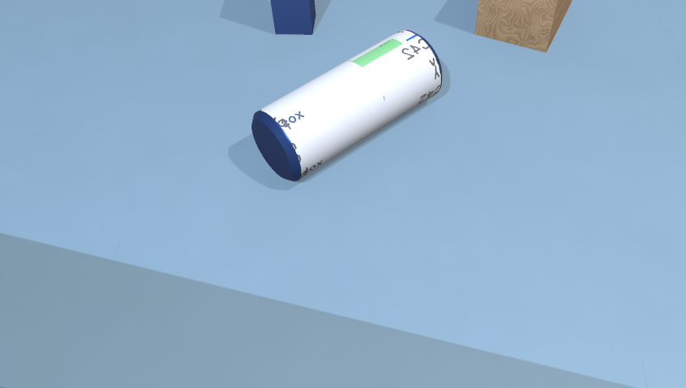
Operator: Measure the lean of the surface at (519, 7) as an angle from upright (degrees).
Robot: roughly 0°
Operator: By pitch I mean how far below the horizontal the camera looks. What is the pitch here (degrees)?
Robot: roughly 50°
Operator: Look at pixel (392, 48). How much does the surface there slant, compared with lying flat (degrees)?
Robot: roughly 0°
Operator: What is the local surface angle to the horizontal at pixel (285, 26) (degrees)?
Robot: roughly 90°
